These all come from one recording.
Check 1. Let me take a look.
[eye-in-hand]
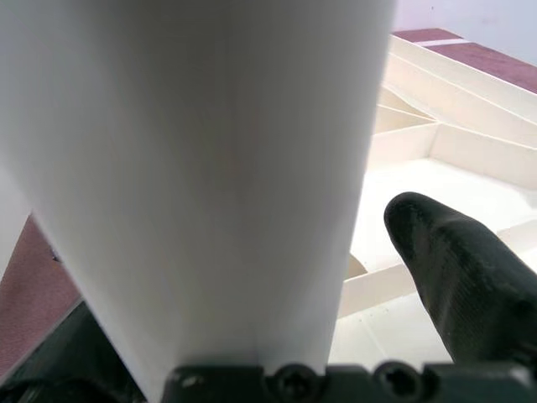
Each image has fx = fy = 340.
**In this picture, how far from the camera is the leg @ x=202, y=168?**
0.045 m.

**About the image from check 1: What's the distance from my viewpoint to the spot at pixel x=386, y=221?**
0.100 m.

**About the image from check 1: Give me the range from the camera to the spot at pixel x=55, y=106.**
0.041 m.

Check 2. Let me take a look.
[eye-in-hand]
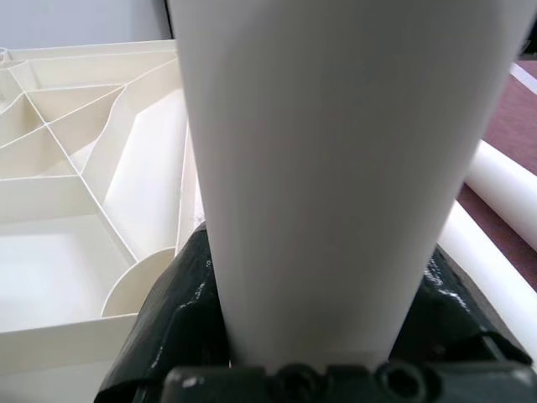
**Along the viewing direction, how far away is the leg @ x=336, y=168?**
0.048 m.

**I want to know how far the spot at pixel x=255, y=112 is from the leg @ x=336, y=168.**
0.014 m.

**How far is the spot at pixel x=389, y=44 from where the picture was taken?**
0.040 m.

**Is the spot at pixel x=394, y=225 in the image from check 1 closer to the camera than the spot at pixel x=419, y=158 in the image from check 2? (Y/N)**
N.

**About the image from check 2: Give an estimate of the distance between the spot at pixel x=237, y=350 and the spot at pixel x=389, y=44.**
0.054 m.

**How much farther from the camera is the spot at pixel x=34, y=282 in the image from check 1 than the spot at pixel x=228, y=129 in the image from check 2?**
0.139 m.

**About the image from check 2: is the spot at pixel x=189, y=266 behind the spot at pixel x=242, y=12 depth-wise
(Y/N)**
Y.

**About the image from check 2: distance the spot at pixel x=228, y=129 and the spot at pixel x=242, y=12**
0.015 m.

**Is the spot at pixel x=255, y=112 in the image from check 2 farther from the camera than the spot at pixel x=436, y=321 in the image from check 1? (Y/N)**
N.

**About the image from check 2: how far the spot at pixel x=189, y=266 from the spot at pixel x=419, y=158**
0.044 m.

